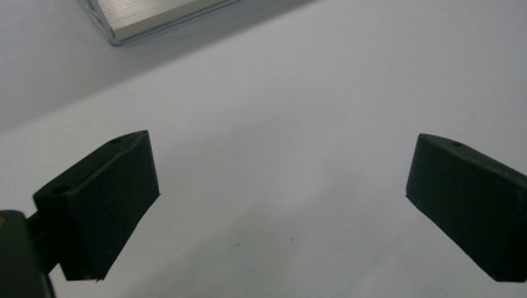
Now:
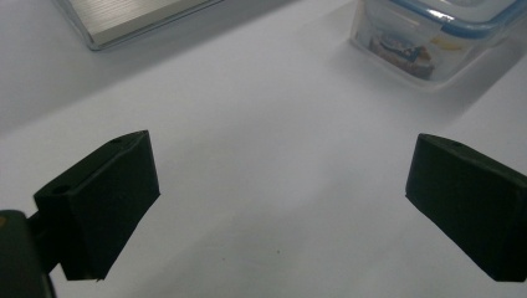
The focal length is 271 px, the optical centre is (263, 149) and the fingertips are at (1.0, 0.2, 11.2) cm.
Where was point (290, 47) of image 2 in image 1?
[304, 46]
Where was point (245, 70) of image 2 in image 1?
[259, 68]
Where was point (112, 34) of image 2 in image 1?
[133, 29]
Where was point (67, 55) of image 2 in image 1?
[89, 49]
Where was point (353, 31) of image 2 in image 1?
[367, 32]
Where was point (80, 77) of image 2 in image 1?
[101, 70]
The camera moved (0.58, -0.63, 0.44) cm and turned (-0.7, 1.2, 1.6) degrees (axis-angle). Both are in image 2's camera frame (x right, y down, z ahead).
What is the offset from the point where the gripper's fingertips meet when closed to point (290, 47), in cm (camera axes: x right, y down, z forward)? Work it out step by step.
Same point in image 1: (304, 46)
Lens distortion: small
Corrected for the turn = (304, 46) rotated by (0.7, -1.2, -1.6) degrees = (295, 41)
Shift in y = 41 - 47 = -6 px, too small to triangulate
Depth by eye: about 21.7 cm
Right of the camera = (x - centre x) * depth / focal length = (290 - 263) * 21.7 / 271 = 2.2 cm
Down from the camera = (y - centre y) * depth / focal length = (47 - 149) * 21.7 / 271 = -8.2 cm
Offset = (right, down, depth) - fingertips = (2.2, -8.2, 21.7) - (1.0, 0.2, 11.2) = (1.2, -8.4, 10.5) cm
Between the fingers? no
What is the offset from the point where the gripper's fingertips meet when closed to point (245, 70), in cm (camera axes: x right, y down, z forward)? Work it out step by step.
Same point in image 1: (259, 68)
Lens distortion: small
Corrected for the turn = (259, 68) rotated by (0.7, -1.2, -1.6) degrees = (251, 65)
Shift in x = 251 - 245 = 6 px, too small to triangulate
Depth by eye: about 20.2 cm
Right of the camera = (x - centre x) * depth / focal length = (245 - 263) * 20.2 / 271 = -1.3 cm
Down from the camera = (y - centre y) * depth / focal length = (70 - 149) * 20.2 / 271 = -5.9 cm
Offset = (right, down, depth) - fingertips = (-1.3, -5.9, 20.2) - (1.0, 0.2, 11.2) = (-2.3, -6.1, 9.0) cm
Between the fingers? no
